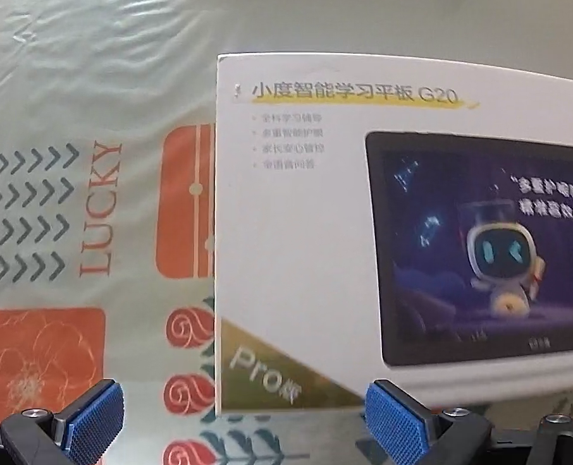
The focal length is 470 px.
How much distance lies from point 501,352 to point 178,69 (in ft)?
0.87

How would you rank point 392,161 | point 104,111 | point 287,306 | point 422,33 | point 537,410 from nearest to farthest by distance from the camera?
point 287,306 → point 392,161 → point 537,410 → point 104,111 → point 422,33

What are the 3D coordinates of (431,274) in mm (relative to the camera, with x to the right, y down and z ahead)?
(64, 18, 201)

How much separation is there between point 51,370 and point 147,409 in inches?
2.53

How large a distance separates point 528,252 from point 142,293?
8.28 inches

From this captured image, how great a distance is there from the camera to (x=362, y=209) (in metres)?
0.21

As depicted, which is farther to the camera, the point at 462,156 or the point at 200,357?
the point at 200,357

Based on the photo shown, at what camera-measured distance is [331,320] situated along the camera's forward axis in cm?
19.3

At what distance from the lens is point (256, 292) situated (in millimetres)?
195

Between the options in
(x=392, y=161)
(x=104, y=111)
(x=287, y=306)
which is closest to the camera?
(x=287, y=306)

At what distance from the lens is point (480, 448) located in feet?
0.27

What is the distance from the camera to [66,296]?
0.26 m

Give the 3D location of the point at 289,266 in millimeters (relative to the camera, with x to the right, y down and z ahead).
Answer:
(1, 14, 199)

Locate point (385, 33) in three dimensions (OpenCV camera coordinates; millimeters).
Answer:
(76, -150, 327)

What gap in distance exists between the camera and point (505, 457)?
8.7 cm

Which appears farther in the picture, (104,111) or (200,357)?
(104,111)

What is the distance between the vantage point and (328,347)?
0.19 meters

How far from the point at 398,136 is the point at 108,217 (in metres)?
0.18

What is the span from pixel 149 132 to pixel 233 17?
113mm

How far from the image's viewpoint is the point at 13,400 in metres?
0.24

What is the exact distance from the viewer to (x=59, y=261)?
0.27 m

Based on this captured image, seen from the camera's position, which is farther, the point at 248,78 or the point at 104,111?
the point at 104,111

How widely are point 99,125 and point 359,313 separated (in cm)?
21.4
